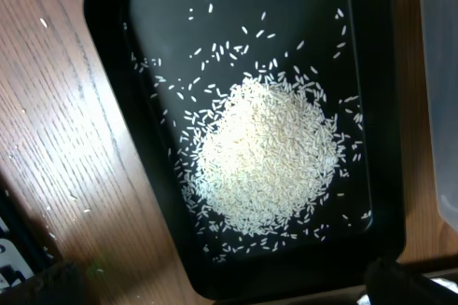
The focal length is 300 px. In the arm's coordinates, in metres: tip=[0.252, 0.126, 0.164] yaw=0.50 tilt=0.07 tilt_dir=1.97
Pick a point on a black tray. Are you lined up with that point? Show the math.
Black tray: pixel (139, 28)
Spot straight below the gripper: (218, 132)
Error right in the image ≈ -0.061 m
Error up in the image ≈ 0.079 m
Image right, in the arm's axes = (cos(yaw), sin(yaw)) = (cos(0.50), sin(0.50)) = (0.878, 0.479)
Image up, in the arm's axes = (-sin(yaw), cos(yaw)) = (-0.479, 0.878)
Move = error right * image right + error up * image up = -0.061 * (0.878, 0.479) + 0.079 * (-0.479, 0.878) = (-0.091, 0.040) m
Goal = tip + move = (0.252, 0.126) + (-0.091, 0.040) = (0.161, 0.166) m
Distance to move = sqrt((-0.091)^2 + 0.040^2) = 0.099 m
Lined up (within 0.02 m)? 0.099 >= 0.02, so no
